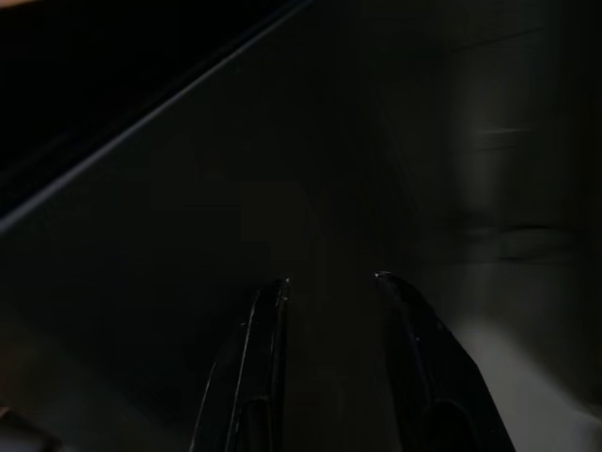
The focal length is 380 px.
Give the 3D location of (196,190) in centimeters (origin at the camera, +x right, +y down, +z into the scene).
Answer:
(-2.6, -0.7, 9.4)

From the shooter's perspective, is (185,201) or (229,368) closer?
(229,368)

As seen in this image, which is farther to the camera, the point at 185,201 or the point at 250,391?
the point at 185,201

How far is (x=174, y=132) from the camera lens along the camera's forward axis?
0.102m

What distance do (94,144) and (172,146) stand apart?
0.017 metres

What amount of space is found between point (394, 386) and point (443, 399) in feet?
0.065

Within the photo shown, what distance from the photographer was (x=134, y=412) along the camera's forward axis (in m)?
0.081

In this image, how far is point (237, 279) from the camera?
3.95 inches

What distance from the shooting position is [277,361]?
0.239ft

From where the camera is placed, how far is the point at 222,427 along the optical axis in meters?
0.061

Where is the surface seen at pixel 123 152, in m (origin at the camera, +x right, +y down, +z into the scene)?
(-0.041, -0.016, 0.087)

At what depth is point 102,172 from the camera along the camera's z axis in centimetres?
8.0

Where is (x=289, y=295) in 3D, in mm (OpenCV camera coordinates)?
(-3, 20, 104)

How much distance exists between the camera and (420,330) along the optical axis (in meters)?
0.077

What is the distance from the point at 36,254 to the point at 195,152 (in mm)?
40

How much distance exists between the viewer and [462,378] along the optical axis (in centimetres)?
6.7

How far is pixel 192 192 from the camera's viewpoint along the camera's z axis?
0.094 m
